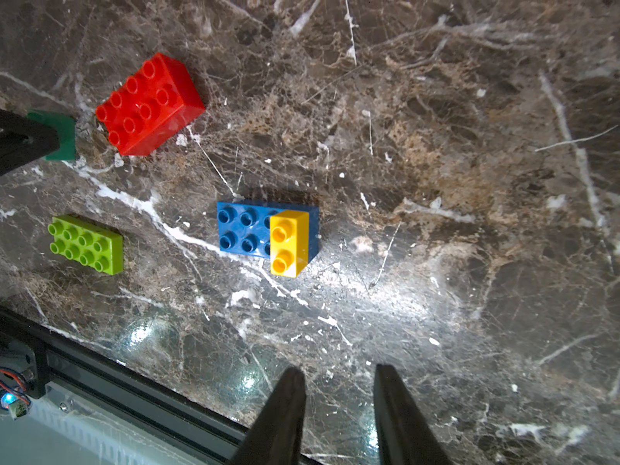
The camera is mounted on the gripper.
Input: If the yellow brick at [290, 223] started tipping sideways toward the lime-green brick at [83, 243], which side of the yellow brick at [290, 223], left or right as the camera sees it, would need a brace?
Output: Left.
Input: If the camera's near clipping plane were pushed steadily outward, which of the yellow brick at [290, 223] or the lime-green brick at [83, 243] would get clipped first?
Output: The yellow brick.
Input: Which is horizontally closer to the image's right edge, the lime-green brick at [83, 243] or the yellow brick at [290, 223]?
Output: The yellow brick.
